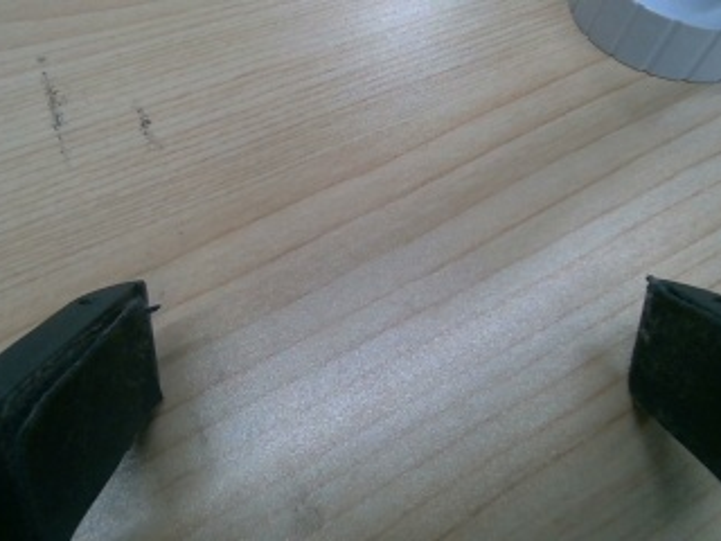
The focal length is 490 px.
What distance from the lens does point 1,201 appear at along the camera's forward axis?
0.375ft

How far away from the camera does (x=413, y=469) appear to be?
91 mm

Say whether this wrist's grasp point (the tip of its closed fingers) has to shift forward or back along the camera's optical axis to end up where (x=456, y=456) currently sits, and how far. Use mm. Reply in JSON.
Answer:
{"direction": "back", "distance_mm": 22}

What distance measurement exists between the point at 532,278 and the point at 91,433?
0.291ft

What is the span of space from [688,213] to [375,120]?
0.257 ft

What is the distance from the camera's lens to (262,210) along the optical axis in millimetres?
115

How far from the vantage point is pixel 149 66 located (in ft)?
0.44

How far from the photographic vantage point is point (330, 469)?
0.09m

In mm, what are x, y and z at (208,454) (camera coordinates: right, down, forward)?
(-29, 35, 91)

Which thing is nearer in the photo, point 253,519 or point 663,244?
point 253,519

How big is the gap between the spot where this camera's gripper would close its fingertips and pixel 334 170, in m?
0.04

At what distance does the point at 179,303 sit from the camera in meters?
0.10

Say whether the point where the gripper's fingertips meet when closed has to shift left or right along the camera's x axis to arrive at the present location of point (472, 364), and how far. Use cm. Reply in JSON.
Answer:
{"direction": "right", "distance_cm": 1.8}

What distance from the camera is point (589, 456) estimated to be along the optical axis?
0.303 ft

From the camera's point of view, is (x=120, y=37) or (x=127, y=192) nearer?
(x=127, y=192)

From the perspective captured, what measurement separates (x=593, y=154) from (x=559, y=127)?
1.1cm

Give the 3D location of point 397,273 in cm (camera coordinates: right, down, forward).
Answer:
(0.8, 0.1, 10.8)

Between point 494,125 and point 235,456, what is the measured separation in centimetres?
10.0

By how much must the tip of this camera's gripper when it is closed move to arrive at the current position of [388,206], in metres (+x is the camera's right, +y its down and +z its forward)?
(0.002, -0.023, 0.002)

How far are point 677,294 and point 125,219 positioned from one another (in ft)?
0.37

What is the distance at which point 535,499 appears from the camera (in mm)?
89

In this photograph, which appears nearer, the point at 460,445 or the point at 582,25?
the point at 460,445

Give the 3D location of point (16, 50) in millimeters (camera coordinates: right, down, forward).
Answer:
(-100, -64, 137)

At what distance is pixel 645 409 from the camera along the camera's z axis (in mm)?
95

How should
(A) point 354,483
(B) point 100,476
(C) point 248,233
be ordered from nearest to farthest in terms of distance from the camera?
(B) point 100,476 < (A) point 354,483 < (C) point 248,233

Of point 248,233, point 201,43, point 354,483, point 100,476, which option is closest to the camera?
point 100,476

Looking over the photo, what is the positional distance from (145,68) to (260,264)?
0.238 feet
